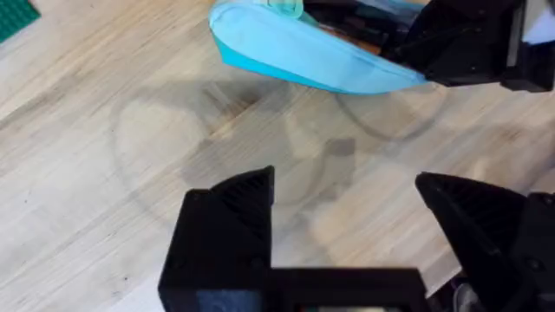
Operator: Find which of the spot at pixel (451, 148) and the spot at pixel (275, 36) lies farther from the camera.
[a] the spot at pixel (275, 36) [b] the spot at pixel (451, 148)
Robot: b
Operator: Tell me the distance from the camera to the spot at pixel (521, 105).
[a] 43.6 centimetres [b] 72.1 centimetres [c] 196.9 centimetres [d] 119.1 centimetres
Robot: a
Operator: What is the direct line distance between the spot at pixel (279, 237) and the spot at pixel (451, 148)?
[a] 16.4 centimetres [b] 10.4 centimetres [c] 25.7 centimetres
Robot: c
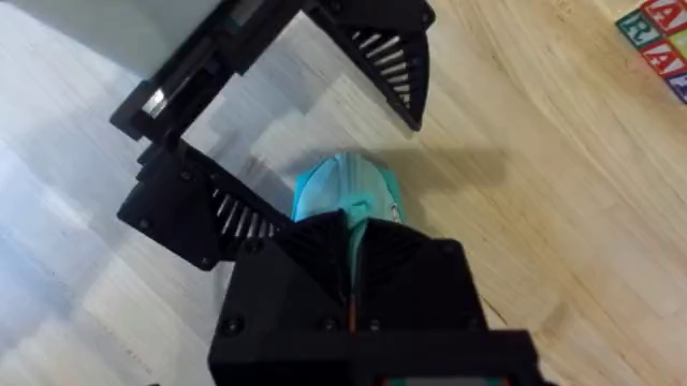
Operator: Find which of the spot at pixel (317, 238) and the spot at pixel (385, 153) lies farther from the camera.
[a] the spot at pixel (317, 238) [b] the spot at pixel (385, 153)
Robot: b
Operator: Tell me the distance from the camera to the spot at pixel (669, 341).
[a] 32.1 centimetres [b] 19.7 centimetres
Robot: a
Operator: What is the direct line distance between the spot at pixel (629, 136) and the spot at pixel (317, 238)?
[a] 59.5 centimetres [b] 29.6 centimetres
Robot: b
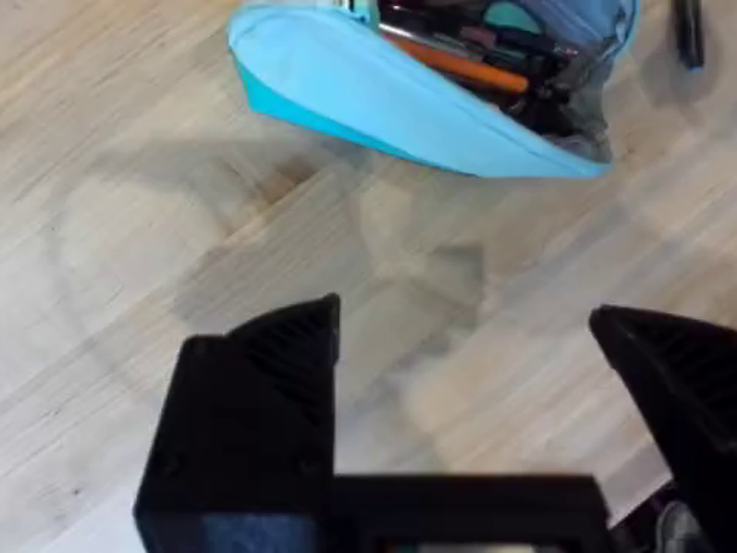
Operator: Find which of the spot at pixel (28, 346) and the spot at pixel (587, 361) lies farther from the camera.
[a] the spot at pixel (28, 346) [b] the spot at pixel (587, 361)
Robot: b
Operator: Tell me the distance from the camera to the spot at pixel (277, 197).
[a] 36.4 centimetres [b] 79.2 centimetres
Robot: a
Operator: What is the direct line distance between the spot at pixel (28, 346) and the spot at pixel (22, 160)?
[a] 11.4 centimetres [b] 16.1 centimetres [c] 22.9 centimetres [d] 32.5 centimetres
Robot: a
